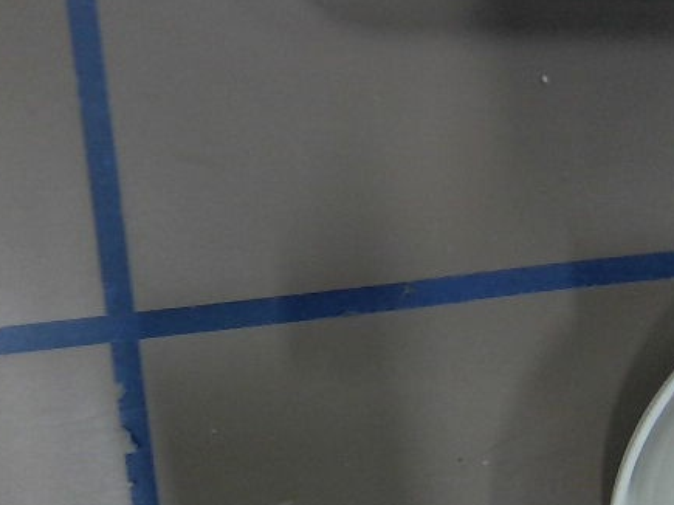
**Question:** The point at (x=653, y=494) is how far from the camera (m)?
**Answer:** 0.245 m, roughly.

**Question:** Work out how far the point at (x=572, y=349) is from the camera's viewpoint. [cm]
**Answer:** Roughly 25.5 cm.

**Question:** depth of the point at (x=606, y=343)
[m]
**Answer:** Maybe 0.256 m.

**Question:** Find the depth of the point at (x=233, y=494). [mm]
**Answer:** The camera is 251 mm from the point at (x=233, y=494).

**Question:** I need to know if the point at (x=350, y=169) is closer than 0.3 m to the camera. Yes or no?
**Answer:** yes

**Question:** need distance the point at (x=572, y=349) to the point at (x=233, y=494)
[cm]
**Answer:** They're about 13.2 cm apart.

